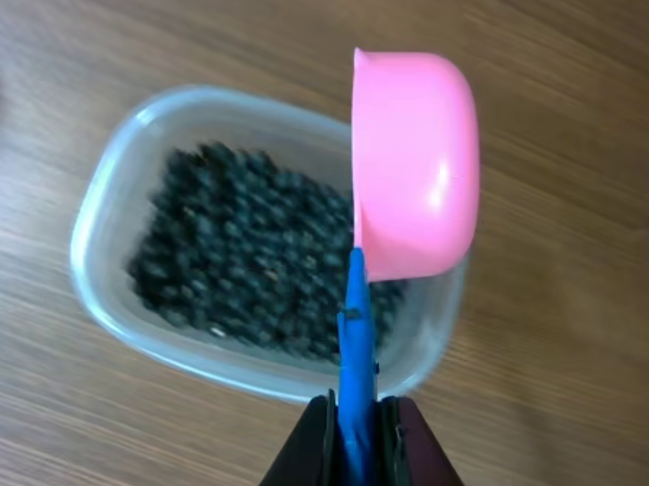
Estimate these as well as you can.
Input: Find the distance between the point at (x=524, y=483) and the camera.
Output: 26.3cm
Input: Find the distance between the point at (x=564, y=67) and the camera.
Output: 31.6cm
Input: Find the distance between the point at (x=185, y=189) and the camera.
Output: 23.4cm
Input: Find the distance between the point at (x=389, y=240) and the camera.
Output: 13.1cm
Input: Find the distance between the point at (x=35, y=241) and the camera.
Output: 26.3cm
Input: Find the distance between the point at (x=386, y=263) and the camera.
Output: 13.6cm
